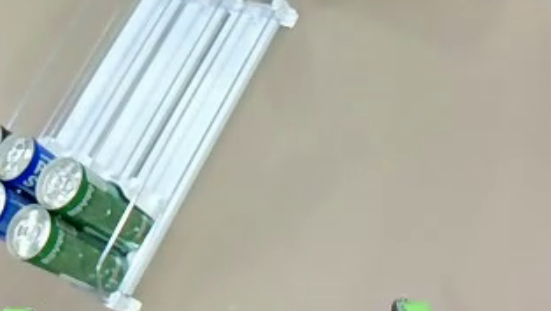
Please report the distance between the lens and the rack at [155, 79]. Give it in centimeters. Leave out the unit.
76.1
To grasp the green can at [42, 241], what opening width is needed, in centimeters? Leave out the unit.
4.5
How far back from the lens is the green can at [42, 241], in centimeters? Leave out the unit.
54.2
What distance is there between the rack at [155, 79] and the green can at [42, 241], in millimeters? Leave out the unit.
279
